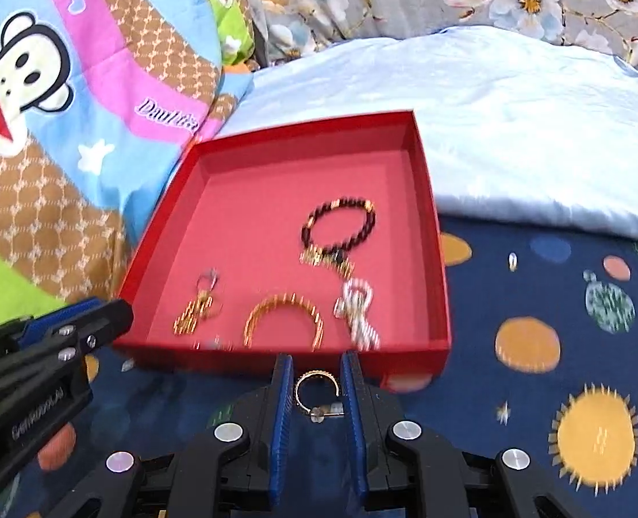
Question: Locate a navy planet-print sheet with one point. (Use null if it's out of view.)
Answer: x=575, y=350

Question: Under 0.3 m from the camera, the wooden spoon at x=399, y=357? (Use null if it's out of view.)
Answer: null

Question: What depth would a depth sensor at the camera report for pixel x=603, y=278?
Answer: 0.235 m

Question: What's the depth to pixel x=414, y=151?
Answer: 0.319 m

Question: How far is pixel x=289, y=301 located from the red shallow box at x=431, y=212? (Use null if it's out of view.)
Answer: 0.124 m

